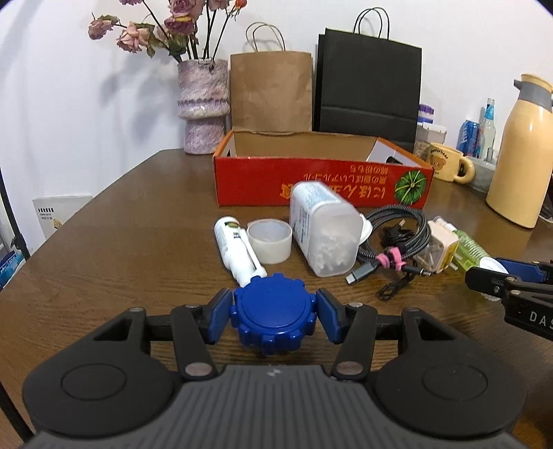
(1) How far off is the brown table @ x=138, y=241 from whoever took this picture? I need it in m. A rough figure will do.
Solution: approximately 0.27 meters
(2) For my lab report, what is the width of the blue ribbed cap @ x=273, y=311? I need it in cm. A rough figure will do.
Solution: approximately 5 centimeters
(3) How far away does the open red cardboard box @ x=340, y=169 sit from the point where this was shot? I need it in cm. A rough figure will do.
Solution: approximately 33 centimeters
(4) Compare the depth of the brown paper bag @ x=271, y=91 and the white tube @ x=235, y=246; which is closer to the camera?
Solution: the white tube
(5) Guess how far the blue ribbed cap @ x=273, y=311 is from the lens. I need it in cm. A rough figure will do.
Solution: approximately 13 centimeters
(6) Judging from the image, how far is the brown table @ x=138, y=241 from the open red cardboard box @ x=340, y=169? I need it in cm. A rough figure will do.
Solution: approximately 27 centimeters
